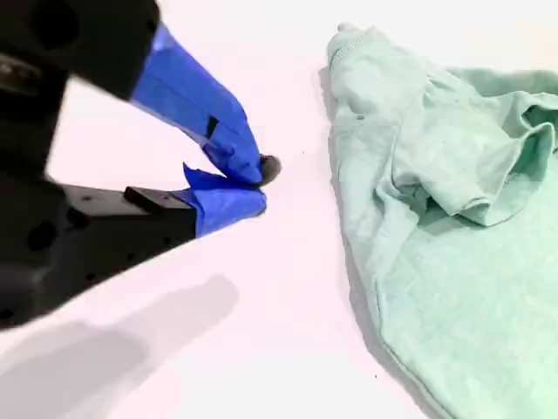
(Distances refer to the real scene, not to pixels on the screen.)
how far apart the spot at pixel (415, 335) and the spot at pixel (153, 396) 8.5 centimetres or so.
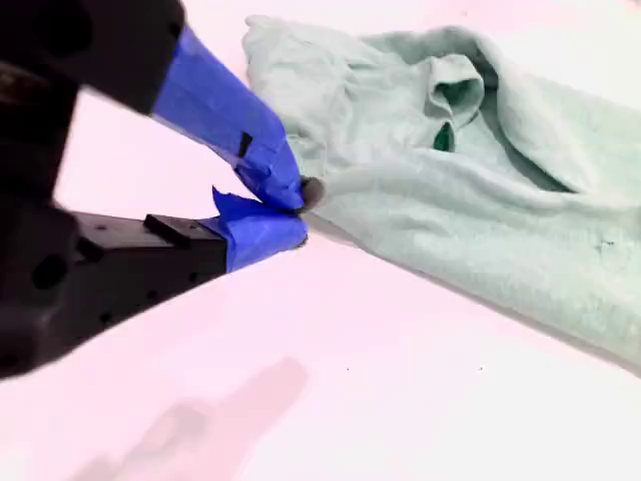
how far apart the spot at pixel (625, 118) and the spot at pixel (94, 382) 28.4 centimetres or so.
